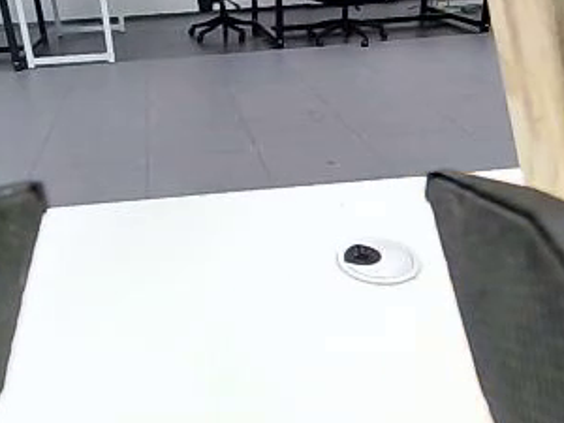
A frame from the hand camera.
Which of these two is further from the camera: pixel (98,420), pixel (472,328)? Pixel (98,420)
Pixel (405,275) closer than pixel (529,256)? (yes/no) No
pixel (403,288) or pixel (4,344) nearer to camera Pixel (4,344)
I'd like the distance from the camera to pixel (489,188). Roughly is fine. 8 centimetres
